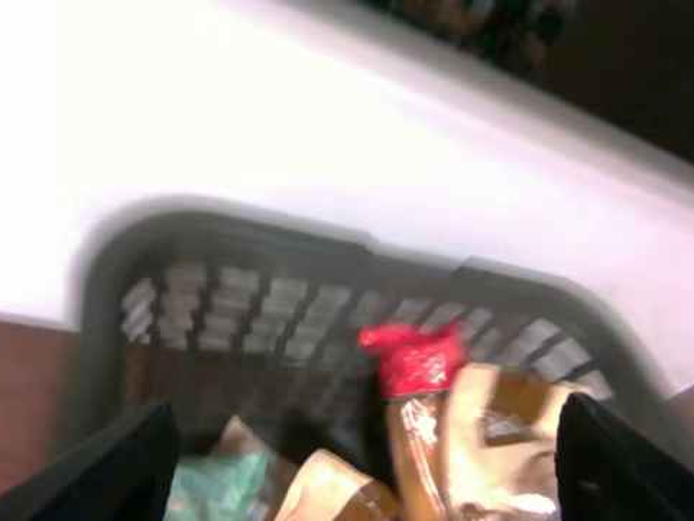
Looking at this photo, what's the depth of the spot at 83,306?
Options: 413 mm | 1566 mm | 212 mm | 805 mm
Answer: 212 mm
Looking at this photo, what's the depth of the spot at 560,34?
Options: 1779 mm | 3800 mm | 833 mm | 390 mm
Answer: 390 mm
Looking at this photo, what's the depth of the spot at 550,355?
Options: 457 mm | 1270 mm | 761 mm
Answer: 457 mm
Looking at this photo, what's the depth of the spot at 451,142?
Options: 587 mm | 377 mm
Answer: 377 mm
Looking at this photo, what's the depth of the spot at 311,240?
Options: 653 mm | 320 mm
Answer: 320 mm
Looking at this photo, what's the depth of the spot at 464,238?
Options: 288 mm | 181 mm | 456 mm
Answer: 456 mm
what depth is the spot at 485,471 at
Options: 762 mm | 258 mm | 370 mm | 531 mm
Answer: 370 mm
I need the actual distance from the spot at 464,238 to the spot at 83,306, not the on-screen one.
Options: 1097 mm | 504 mm | 743 mm | 341 mm
Answer: 341 mm
